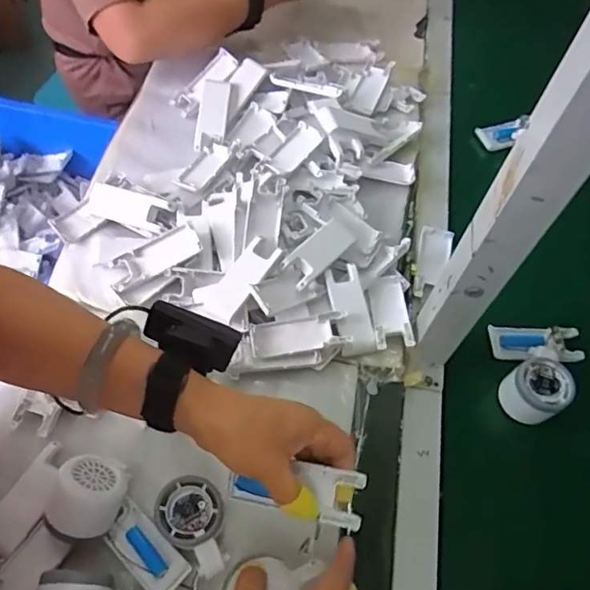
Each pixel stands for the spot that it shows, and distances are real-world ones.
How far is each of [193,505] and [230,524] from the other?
0.045 metres

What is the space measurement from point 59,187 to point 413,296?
602mm

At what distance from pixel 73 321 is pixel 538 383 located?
17.48 inches

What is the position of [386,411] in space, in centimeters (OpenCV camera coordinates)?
(9.7, 12.6, 56.3)

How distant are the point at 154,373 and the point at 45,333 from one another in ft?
0.266

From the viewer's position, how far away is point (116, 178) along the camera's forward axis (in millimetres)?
648

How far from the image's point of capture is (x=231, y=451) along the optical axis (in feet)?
1.158

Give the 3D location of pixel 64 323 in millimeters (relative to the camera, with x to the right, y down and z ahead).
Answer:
(-161, 20, 367)

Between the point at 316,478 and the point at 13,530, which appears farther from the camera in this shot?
the point at 13,530

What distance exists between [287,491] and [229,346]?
0.367ft

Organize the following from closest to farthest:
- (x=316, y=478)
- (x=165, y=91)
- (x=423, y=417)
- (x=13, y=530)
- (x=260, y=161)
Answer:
(x=316, y=478) → (x=13, y=530) → (x=423, y=417) → (x=260, y=161) → (x=165, y=91)

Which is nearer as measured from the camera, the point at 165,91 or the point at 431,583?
the point at 431,583

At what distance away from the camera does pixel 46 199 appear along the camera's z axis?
2.824ft

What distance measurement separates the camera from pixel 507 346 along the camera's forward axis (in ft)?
1.998

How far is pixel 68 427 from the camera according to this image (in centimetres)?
50.2

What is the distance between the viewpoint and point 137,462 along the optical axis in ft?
1.653

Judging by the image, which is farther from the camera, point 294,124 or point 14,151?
point 14,151

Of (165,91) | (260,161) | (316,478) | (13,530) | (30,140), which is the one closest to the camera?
(316,478)

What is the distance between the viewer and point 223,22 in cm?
81.2

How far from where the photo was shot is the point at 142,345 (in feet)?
1.219

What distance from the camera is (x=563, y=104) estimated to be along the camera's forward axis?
328 millimetres

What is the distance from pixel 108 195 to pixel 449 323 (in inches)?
15.79

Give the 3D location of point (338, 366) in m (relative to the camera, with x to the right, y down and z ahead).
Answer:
(0.047, 0.079, 0.576)
